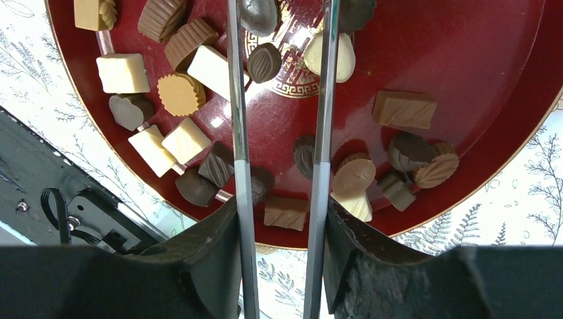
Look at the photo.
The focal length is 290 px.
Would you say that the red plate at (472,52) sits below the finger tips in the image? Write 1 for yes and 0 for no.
0
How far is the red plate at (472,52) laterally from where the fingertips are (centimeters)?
right: 11.8 cm
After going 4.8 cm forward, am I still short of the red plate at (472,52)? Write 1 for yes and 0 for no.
1
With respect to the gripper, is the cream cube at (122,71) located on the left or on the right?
left
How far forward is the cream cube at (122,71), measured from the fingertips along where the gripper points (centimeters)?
8.7 cm
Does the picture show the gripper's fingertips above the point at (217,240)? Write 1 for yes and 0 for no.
1
